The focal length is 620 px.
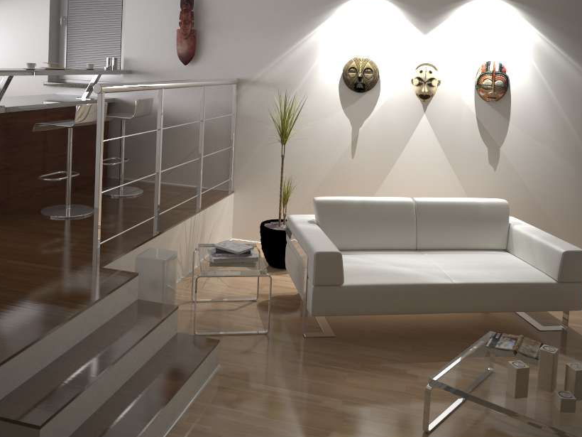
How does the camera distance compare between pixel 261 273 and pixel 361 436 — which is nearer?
pixel 361 436

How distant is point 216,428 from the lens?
305cm

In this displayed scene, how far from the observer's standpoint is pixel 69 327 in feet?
9.84

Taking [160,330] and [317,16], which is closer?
[160,330]

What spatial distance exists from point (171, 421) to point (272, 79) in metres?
3.28

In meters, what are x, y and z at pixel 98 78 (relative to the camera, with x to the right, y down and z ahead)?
(-1.76, -1.26, 5.53)

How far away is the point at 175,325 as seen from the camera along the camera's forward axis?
141 inches

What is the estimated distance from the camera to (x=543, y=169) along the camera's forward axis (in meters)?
5.11

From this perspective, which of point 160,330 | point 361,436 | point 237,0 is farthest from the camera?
point 237,0

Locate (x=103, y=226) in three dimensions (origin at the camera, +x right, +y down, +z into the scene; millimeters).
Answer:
(-1323, 51, 4464)

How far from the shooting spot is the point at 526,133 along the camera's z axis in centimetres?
507

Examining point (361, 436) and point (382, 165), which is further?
point (382, 165)

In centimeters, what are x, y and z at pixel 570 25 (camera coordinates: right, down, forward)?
(223, -151, 479)

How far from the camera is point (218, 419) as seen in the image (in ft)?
10.2

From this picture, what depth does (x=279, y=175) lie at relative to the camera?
223 inches

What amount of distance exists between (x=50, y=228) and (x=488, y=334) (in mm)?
2888

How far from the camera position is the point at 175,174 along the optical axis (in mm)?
5932

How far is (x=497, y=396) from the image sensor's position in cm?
295

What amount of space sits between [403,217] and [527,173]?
1371 millimetres

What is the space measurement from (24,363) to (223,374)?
112cm

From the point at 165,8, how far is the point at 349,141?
213cm

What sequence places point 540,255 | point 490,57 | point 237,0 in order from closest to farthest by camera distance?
point 540,255 < point 490,57 < point 237,0

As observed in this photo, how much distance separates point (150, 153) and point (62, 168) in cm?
90
